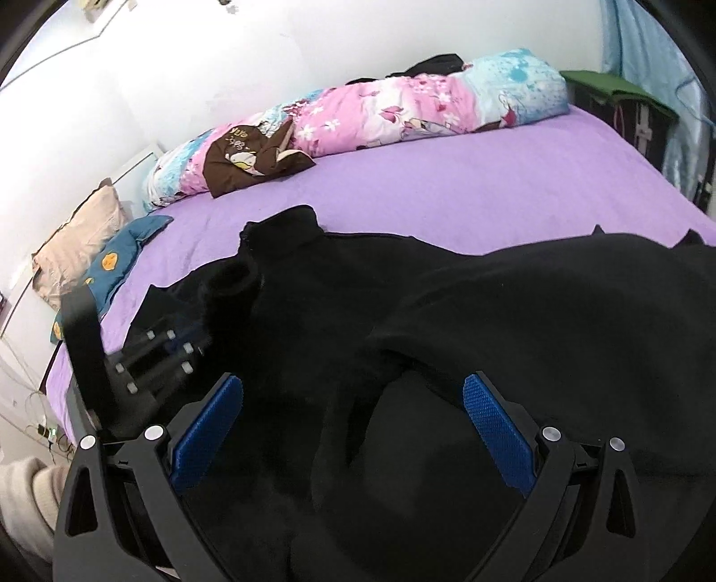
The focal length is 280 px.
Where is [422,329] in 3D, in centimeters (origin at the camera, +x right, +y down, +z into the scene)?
(5.1, 2.1, 19.4)

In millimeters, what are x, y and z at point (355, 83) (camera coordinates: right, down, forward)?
(15, -843, 827)

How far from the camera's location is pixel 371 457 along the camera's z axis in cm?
17.3

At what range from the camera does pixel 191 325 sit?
0.223m

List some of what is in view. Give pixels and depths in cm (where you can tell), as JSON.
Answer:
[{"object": "pillow", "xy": [76, 237]}, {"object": "blue garment", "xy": [112, 264]}, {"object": "black fleece jacket", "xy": [515, 323], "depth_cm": 16.0}, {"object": "purple bed", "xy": [448, 188], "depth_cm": 48.3}, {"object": "brown garment", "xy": [251, 161], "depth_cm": 78.8}]

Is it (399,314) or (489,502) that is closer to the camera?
(489,502)

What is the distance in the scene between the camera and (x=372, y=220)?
0.483 m

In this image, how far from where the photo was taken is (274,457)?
0.245m

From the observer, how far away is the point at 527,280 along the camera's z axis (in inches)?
6.98

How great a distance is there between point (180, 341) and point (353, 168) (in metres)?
0.624

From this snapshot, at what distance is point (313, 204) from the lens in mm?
600

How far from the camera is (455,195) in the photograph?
1.511 ft

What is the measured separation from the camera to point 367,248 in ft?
1.317

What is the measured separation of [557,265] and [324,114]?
87.8 centimetres

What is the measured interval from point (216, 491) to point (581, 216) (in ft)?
2.163

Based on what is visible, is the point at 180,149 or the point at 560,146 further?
the point at 180,149

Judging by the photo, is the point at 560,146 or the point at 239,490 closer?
the point at 239,490

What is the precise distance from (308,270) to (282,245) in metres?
0.069
